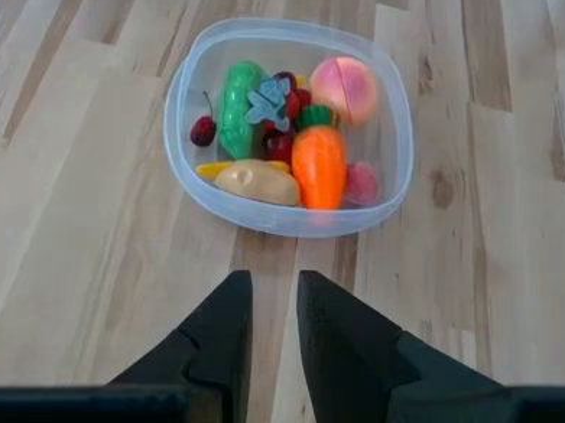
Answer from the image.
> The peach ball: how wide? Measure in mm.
53 millimeters
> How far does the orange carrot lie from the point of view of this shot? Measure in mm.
315 millimeters
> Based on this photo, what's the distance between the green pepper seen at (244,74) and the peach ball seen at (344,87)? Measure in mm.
74 millimeters
